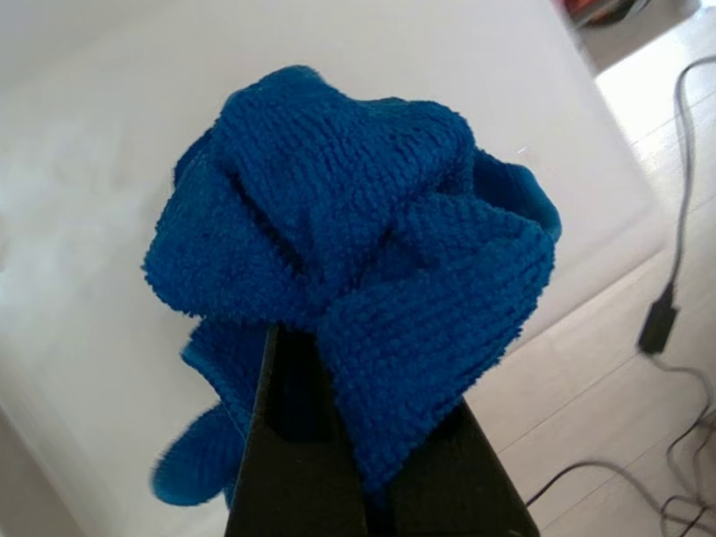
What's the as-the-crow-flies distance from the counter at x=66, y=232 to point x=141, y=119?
0.071 m

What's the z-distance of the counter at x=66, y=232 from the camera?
0.280 m

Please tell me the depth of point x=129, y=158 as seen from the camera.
0.288 m

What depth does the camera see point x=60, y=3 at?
0.283 m

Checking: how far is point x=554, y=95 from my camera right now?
0.341 m

